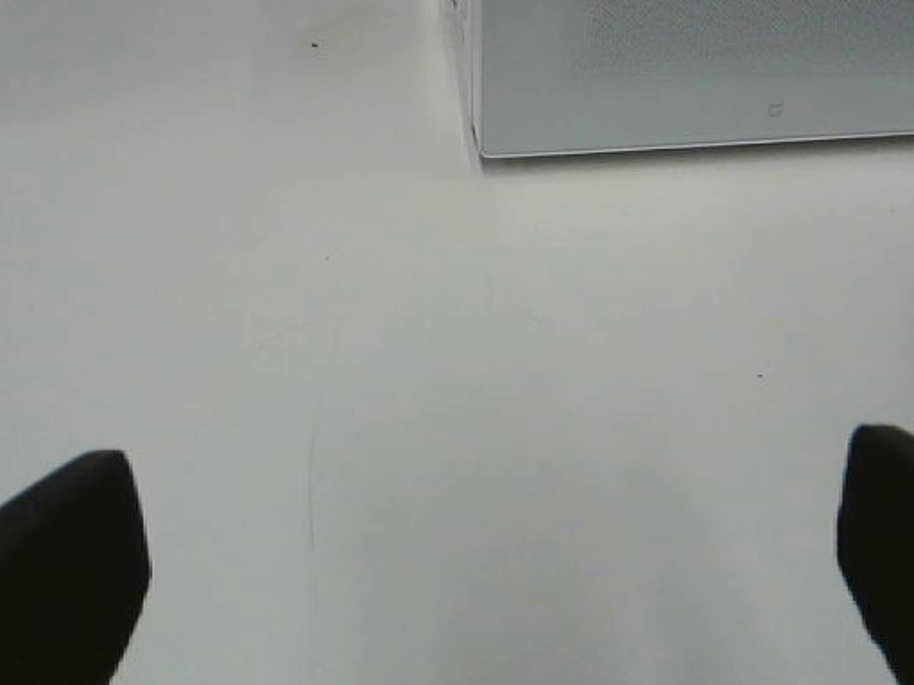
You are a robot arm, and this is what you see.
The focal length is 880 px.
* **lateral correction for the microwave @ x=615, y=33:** right
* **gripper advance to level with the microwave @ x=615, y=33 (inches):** 16
